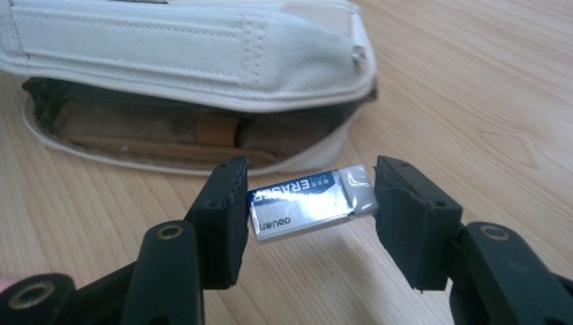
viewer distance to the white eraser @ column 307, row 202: 8.8 centimetres
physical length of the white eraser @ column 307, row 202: 3.9 centimetres
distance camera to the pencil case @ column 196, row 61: 12.2 centimetres
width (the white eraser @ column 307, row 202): 1.6 centimetres
